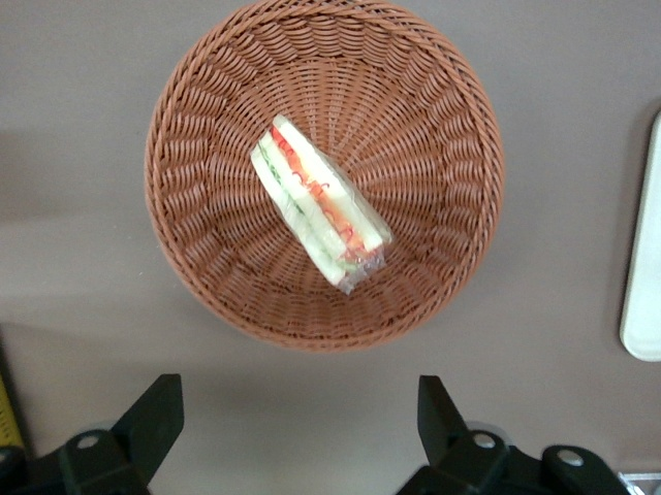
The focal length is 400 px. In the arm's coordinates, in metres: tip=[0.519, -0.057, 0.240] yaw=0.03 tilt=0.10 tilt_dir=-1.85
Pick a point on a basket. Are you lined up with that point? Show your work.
Basket: at (222, 77)
Going straight down, the gripper lands at: (326, 241)
Offset right in the image ~ -0.081 m
Offset up in the image ~ 0.147 m
Image right, in the arm's axes = (cos(yaw), sin(yaw)) = (cos(0.03), sin(0.03)) = (1.000, 0.030)
Image up, in the arm's axes = (-sin(yaw), cos(yaw)) = (-0.030, 1.000)
Move = offset right * image right + offset up * image up = -0.081 * (1.000, 0.030) + 0.147 * (-0.030, 1.000) = (-0.085, 0.145) m
Target = tip + move = (0.519, -0.057) + (-0.085, 0.145) = (0.434, 0.088) m
Distance to move = sqrt((-0.085)**2 + 0.145**2) = 0.168 m
Lined up (within 0.02 m)? 0.168 >= 0.02, so no
